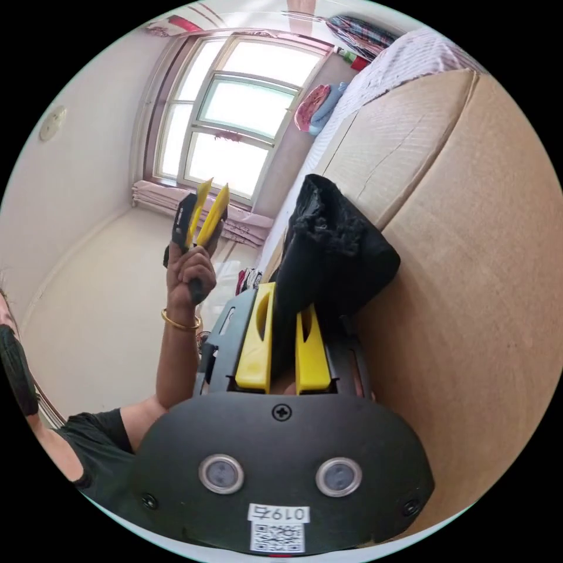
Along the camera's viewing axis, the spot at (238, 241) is 245 in out.
